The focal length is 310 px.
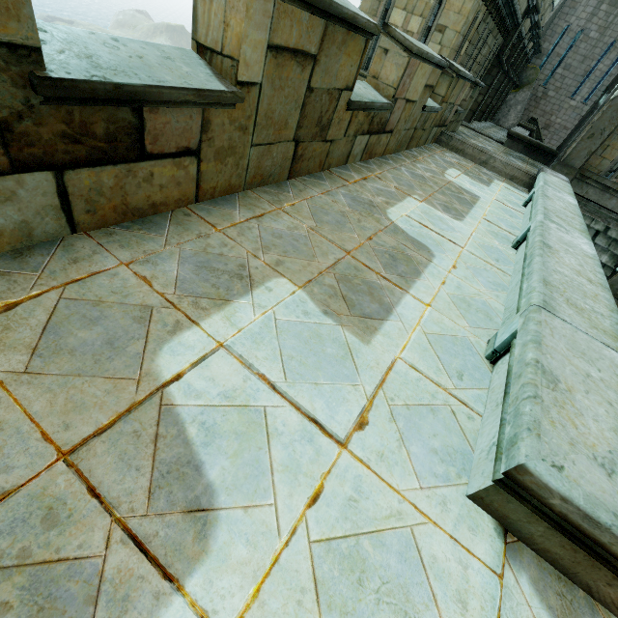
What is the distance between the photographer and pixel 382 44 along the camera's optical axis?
200 inches

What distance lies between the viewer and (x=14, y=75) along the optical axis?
158cm

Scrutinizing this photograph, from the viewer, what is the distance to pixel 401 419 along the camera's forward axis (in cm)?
203

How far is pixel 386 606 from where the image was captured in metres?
1.33

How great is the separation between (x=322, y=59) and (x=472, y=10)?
9653mm

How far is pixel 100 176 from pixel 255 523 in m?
2.43

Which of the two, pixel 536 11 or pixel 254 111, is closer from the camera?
pixel 254 111

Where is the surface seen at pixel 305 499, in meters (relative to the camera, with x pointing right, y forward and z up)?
(-0.02, 1.53, -0.95)

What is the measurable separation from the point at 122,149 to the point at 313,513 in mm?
2632

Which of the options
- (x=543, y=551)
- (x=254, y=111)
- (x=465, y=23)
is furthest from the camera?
(x=465, y=23)

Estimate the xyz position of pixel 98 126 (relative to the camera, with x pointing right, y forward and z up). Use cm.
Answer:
(-137, 202, 119)

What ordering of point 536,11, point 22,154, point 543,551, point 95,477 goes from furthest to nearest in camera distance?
point 536,11, point 22,154, point 543,551, point 95,477

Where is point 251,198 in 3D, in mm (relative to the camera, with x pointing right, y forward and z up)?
(-656, 3527, 1262)

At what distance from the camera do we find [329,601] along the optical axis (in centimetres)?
128

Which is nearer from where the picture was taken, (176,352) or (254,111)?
(176,352)

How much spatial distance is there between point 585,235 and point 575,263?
1.71 m

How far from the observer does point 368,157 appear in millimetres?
6090

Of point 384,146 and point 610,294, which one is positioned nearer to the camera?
point 610,294

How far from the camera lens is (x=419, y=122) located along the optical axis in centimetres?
738

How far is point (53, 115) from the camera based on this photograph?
5.90 feet

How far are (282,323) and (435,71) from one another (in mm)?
6961

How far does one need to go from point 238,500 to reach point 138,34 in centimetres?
10591

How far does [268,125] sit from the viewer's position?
10.8 ft
